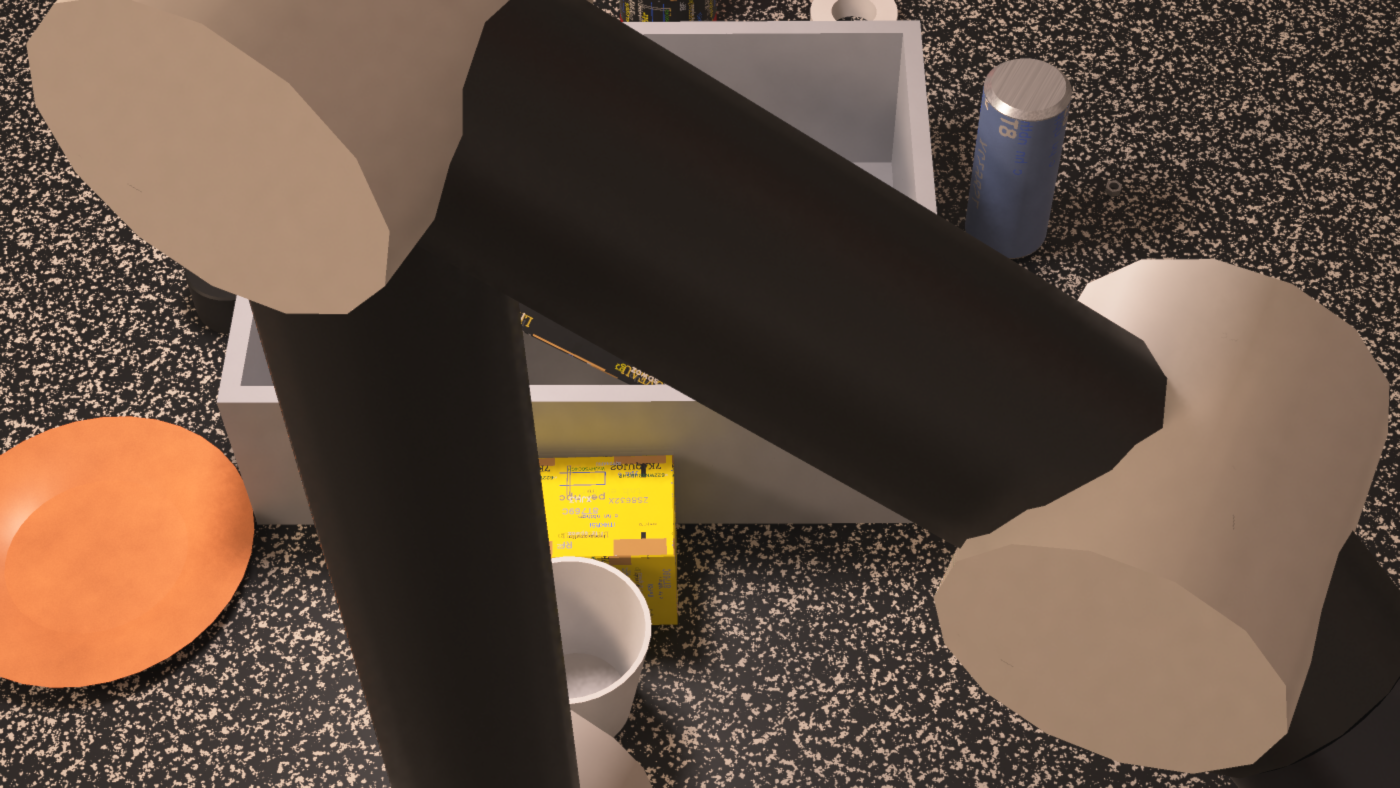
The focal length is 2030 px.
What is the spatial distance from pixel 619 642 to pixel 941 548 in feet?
0.665

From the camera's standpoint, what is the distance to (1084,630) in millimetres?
572

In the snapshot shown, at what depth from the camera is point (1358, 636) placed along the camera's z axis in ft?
1.908

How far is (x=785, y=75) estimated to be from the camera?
1.303 m

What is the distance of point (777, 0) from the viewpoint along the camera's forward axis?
4.818 ft

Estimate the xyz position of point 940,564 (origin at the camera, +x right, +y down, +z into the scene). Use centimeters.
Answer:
(13.9, 9.9, 117.6)

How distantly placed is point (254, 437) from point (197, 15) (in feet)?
2.262

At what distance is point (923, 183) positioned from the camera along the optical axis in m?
1.195

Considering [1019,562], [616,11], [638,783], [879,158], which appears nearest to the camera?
[1019,562]

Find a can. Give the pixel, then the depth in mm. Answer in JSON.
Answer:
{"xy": [1017, 155], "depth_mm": 1236}

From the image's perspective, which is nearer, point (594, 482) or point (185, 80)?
point (185, 80)

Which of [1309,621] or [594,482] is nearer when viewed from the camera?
[1309,621]

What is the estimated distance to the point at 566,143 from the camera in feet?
1.683

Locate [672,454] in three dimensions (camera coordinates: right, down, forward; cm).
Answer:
(-1.5, 3.4, 114.0)

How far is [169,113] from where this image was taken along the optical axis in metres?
0.494

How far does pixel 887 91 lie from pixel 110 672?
0.599 meters

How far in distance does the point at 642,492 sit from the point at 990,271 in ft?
1.900

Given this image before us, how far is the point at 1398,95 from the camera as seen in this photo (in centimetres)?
140.2
